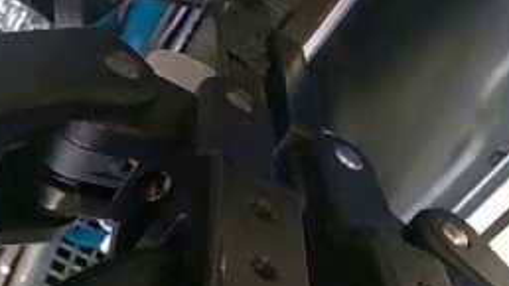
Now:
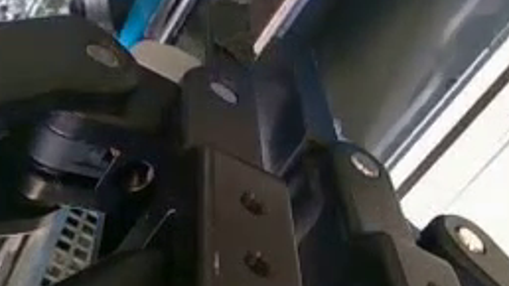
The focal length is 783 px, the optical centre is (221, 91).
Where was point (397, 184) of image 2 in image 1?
hidden
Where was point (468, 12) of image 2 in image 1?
out of view
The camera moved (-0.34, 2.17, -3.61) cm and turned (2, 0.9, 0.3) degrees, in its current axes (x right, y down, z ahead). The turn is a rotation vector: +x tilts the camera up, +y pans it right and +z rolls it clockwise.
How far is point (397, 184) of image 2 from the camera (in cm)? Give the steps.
In image 1: hidden, so can't triangulate
Depth ≈ 20.3 cm
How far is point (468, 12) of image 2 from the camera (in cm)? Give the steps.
In image 1: out of view, so can't triangulate
Depth ≈ 22.0 cm
